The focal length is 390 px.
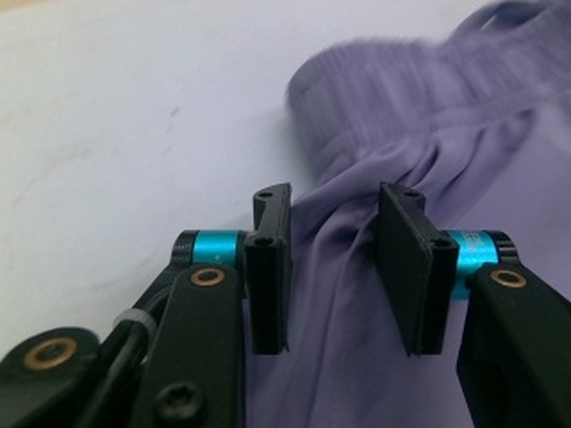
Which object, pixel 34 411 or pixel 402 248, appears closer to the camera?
pixel 34 411

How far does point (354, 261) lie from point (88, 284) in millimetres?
75

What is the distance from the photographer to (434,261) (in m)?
0.071

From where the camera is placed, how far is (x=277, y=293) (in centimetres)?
7.7

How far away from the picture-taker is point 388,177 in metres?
0.107

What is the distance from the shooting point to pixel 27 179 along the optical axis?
0.130 m

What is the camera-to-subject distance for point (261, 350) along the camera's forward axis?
0.081 metres

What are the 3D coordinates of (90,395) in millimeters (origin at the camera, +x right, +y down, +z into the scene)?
(-27, 25, 54)

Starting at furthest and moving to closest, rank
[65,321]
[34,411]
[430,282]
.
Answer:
1. [65,321]
2. [430,282]
3. [34,411]

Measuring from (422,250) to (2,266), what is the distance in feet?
0.380

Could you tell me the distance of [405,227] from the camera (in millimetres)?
81

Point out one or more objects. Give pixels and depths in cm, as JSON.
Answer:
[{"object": "shorts", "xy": [550, 179], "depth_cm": 11.5}]

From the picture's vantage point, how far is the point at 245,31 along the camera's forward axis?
0.172m

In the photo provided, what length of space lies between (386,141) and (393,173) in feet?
0.036

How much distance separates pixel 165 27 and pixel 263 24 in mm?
43

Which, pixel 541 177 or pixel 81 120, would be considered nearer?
pixel 541 177

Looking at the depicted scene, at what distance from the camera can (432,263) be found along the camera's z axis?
7.1 centimetres

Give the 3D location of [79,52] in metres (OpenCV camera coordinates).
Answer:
(-0.085, -0.067, 0.163)
